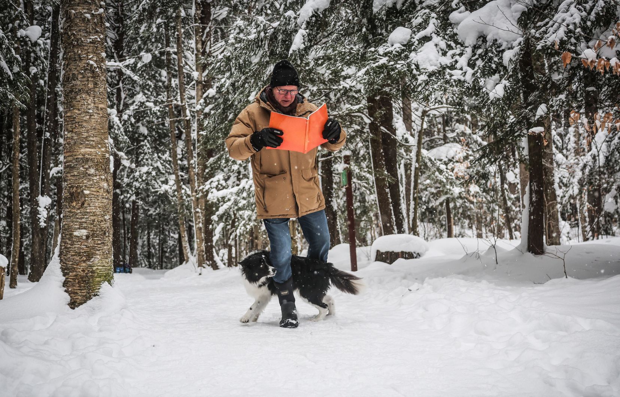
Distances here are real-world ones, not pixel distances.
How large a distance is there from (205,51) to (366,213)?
921 cm

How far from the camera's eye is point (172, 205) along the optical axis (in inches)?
712

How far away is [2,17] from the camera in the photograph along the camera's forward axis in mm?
10953

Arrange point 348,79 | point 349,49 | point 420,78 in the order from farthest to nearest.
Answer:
point 348,79 → point 349,49 → point 420,78

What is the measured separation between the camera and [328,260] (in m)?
9.29

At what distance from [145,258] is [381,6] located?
3587 centimetres

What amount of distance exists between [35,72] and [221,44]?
20.9 feet

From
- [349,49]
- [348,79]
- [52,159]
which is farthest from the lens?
[52,159]

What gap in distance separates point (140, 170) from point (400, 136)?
12.3m

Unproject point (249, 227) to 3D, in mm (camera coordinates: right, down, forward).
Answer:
(-2007, 950, 12102)

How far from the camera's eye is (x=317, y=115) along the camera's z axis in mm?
3352

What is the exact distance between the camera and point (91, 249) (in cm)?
357

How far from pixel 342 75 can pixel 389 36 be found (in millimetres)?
2457

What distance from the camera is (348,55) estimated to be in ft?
23.4

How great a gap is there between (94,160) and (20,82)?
8620mm

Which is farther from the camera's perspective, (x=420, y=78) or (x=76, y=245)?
(x=420, y=78)

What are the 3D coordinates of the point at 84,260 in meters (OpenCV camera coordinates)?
(-2.18, 0.59, 3.52)

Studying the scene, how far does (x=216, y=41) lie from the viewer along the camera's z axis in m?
14.9

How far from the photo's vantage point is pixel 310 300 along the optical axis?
12.8 feet

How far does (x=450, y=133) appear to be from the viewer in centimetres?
1379

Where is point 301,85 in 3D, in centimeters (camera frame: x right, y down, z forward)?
(-20, -261, 841)

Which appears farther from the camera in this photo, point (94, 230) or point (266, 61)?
point (266, 61)
